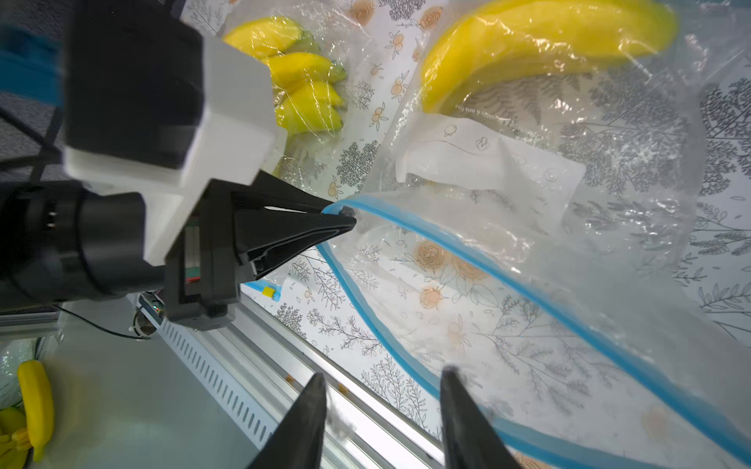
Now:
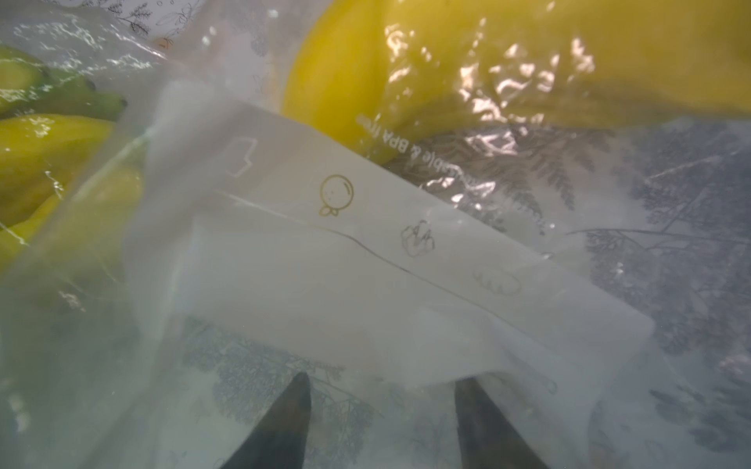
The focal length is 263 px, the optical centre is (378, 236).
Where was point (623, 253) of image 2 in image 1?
[581, 135]
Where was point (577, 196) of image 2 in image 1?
[564, 104]
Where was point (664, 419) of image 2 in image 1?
[576, 215]
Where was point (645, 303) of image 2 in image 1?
[585, 161]
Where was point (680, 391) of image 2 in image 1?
[589, 203]
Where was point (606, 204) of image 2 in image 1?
[579, 109]
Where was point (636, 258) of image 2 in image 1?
[587, 138]
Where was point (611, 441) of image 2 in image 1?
[546, 223]
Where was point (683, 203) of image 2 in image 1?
[626, 109]
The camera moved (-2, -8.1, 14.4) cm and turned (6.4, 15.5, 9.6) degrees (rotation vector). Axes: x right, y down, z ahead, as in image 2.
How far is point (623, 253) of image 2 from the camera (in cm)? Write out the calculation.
In image 1: (581, 135)
Lens distortion: small
Without the rotation = (581, 135) rotated by (-6.4, -15.5, -9.6) degrees = (467, 157)
Shift in x = 467 - 623 = -156 px
Pixels from centre = 467 - 378 = 89 px
Depth = (focal length × move right - pixels from centre × move ahead) / shift = (263 × (-2) - 89 × 14.4) / (-156) = (-526 - 1281.6) / (-156) = -1807.6 / (-156) = 11.6 cm
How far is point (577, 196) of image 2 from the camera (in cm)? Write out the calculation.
In image 1: (564, 104)
Lens distortion: small, but non-square pixels can throw off triangulation
Estimated depth ≈ 12.6 cm
